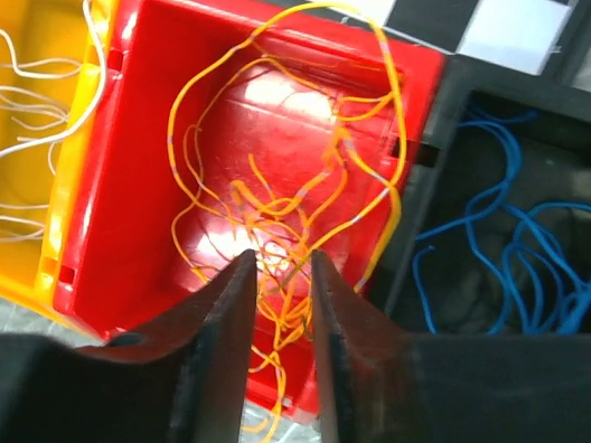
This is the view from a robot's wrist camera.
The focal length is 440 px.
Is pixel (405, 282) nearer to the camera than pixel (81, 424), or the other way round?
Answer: Pixel (81, 424) sits closer.
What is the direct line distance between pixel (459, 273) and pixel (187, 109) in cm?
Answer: Roughly 16 centimeters in a straight line.
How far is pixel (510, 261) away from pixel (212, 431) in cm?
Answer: Best guess: 19 centimeters.
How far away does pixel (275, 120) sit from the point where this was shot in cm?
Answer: It's roughly 23 centimeters from the lens.
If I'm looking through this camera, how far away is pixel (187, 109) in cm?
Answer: 21 centimeters.
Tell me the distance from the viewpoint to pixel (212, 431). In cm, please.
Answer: About 8 centimeters.
